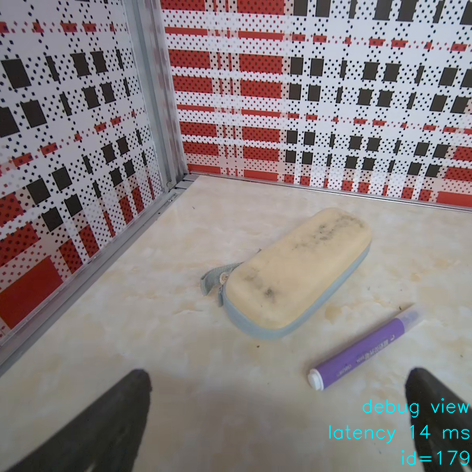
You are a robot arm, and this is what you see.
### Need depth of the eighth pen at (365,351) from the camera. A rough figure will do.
220 mm

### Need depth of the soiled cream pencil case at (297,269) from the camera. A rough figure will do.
239 mm

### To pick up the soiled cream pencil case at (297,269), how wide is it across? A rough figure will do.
71 mm

